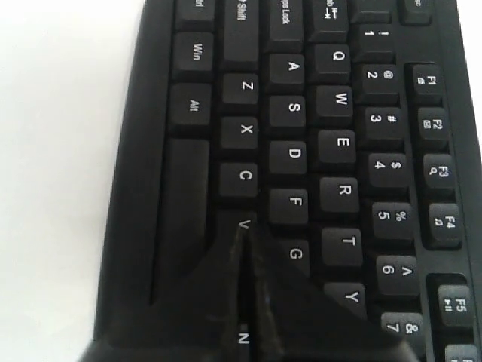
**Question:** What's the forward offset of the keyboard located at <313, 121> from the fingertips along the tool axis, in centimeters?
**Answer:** 4.2

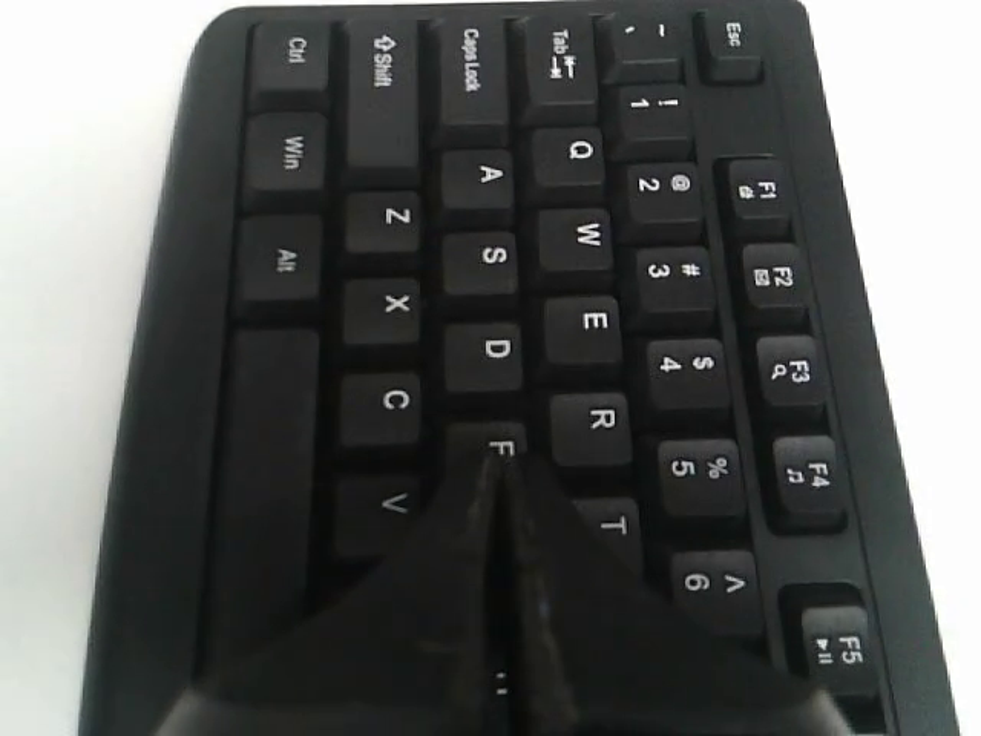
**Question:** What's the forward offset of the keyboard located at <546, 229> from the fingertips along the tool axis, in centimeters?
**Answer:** 4.6

